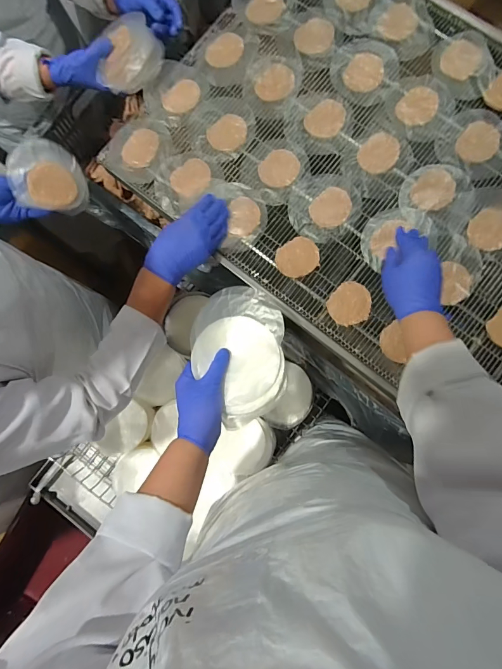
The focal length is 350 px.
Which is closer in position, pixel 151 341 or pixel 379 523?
pixel 379 523

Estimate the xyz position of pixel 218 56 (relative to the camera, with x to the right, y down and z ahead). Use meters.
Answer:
(-0.059, -0.514, 0.654)

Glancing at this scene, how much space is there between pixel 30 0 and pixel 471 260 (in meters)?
0.97

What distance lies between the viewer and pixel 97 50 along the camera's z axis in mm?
628

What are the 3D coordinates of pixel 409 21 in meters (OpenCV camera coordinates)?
(0.283, -0.561, 0.633)

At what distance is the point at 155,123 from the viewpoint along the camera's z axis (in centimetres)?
63.7

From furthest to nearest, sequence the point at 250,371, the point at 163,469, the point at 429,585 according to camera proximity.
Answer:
the point at 250,371, the point at 163,469, the point at 429,585

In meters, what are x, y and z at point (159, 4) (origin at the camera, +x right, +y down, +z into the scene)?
(-0.166, -0.600, 0.641)

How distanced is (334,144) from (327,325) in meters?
0.32

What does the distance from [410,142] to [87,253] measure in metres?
1.27

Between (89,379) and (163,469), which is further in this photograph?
(89,379)

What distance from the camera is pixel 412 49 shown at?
62.8cm

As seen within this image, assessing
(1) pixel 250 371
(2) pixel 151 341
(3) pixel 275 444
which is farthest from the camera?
(3) pixel 275 444

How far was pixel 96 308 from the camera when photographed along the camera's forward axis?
2.607ft

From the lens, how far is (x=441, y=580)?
19.0 cm

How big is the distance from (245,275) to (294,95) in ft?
1.12

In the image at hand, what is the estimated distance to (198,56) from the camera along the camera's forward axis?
2.170ft

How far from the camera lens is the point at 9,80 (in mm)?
649

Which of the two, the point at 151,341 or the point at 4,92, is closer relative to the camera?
the point at 151,341

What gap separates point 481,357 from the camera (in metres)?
0.56

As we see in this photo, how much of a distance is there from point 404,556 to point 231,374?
317mm

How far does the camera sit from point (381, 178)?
1.993 feet

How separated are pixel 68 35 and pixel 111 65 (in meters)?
0.41
